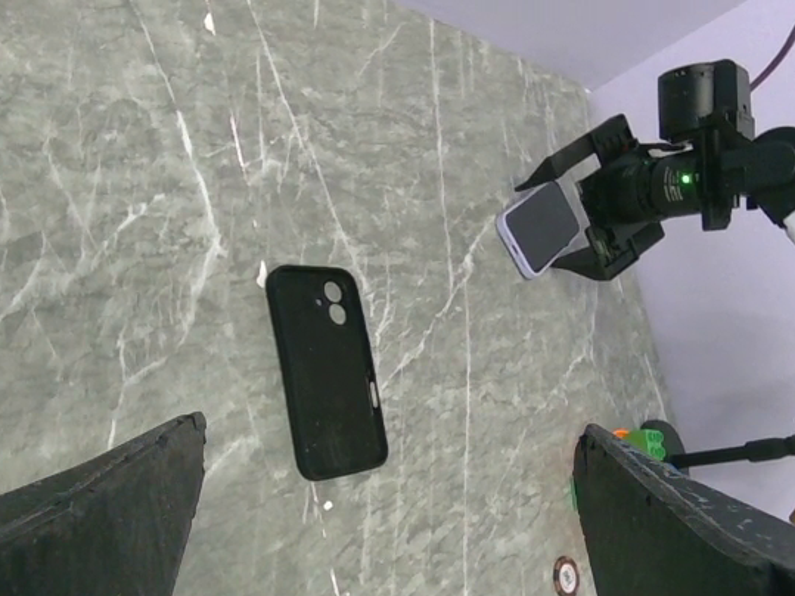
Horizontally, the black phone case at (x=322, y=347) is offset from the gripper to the left.
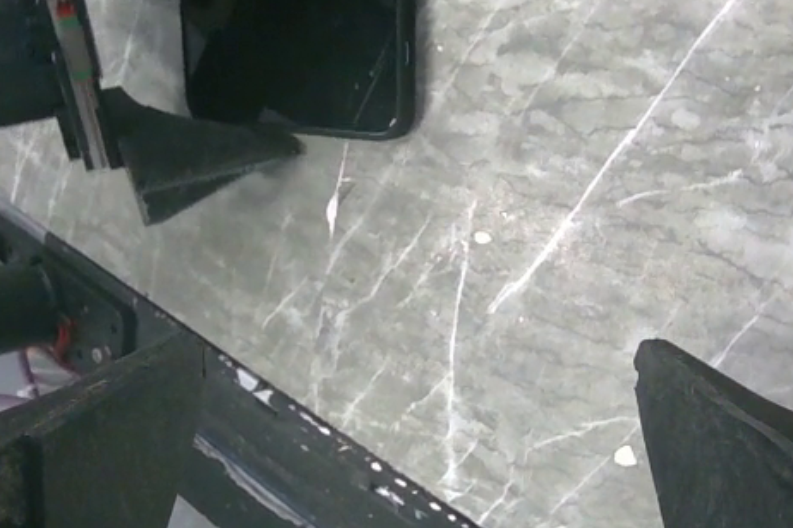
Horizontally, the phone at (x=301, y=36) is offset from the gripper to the left.
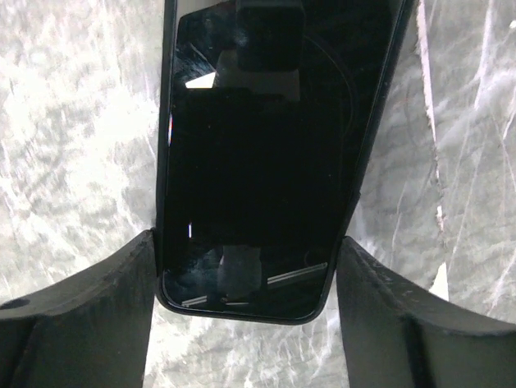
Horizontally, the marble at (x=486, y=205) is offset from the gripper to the right.
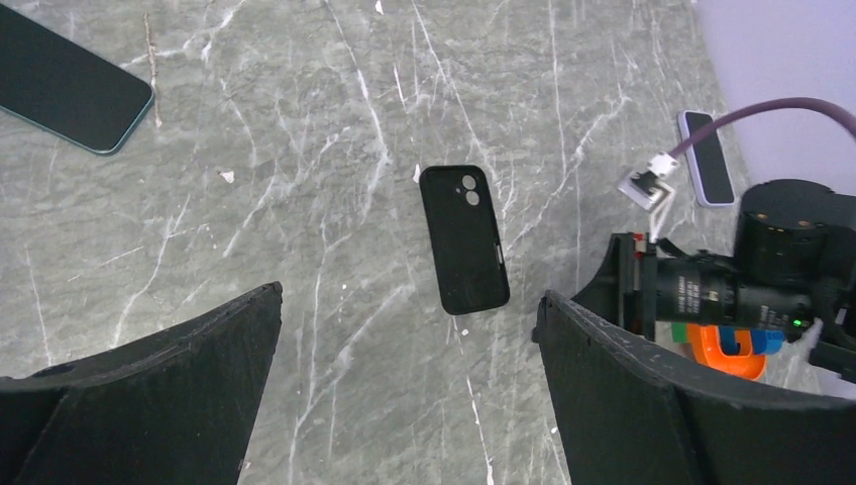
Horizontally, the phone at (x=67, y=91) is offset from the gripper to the left.
